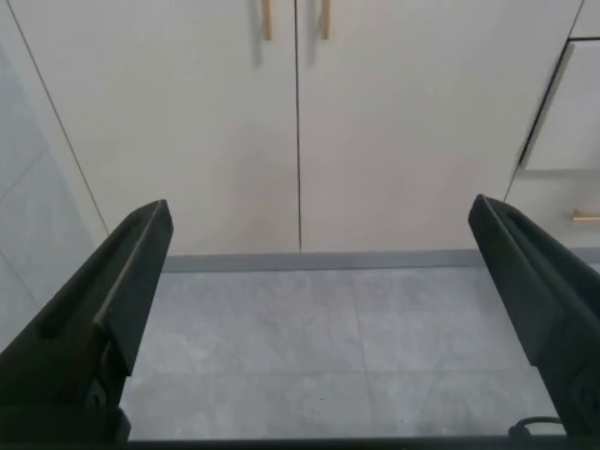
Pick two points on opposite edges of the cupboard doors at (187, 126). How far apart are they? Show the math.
Physical size ≈ 39.4 cm
Endpoints: (64, 126), (296, 126)
Apparent size = 296 - 64 = 232 px
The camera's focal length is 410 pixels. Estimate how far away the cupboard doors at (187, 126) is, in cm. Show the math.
Distance from the camera = focal length · physical size / apparent size = 410 · 39.4 / 232 = 69.6 cm
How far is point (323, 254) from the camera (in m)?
0.982
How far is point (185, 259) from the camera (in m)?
0.982
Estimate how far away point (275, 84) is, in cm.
64.4
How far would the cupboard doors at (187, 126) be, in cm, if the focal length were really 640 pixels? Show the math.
Distance from the camera = focal length · physical size / apparent size = 640 · 39.4 / 232 = 108.7 cm
